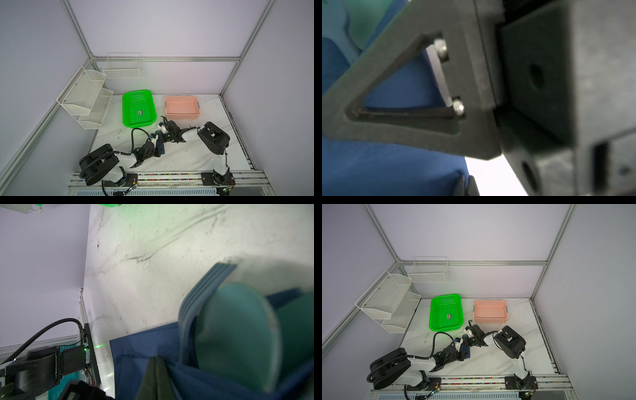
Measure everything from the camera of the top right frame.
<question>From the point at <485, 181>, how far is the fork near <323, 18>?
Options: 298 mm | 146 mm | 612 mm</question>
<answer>146 mm</answer>
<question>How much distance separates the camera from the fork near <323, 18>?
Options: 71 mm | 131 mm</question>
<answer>71 mm</answer>
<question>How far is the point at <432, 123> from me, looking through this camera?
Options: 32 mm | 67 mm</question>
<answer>67 mm</answer>
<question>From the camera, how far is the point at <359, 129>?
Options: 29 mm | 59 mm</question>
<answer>59 mm</answer>
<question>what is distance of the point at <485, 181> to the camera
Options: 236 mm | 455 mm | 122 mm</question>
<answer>122 mm</answer>
